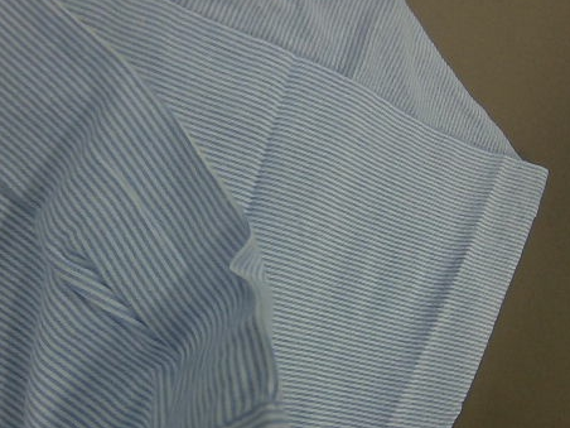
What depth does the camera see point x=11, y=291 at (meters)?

The camera is 0.21 metres from point x=11, y=291.

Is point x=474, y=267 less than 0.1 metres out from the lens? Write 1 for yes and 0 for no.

0

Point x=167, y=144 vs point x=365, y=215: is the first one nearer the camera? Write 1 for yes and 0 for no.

1

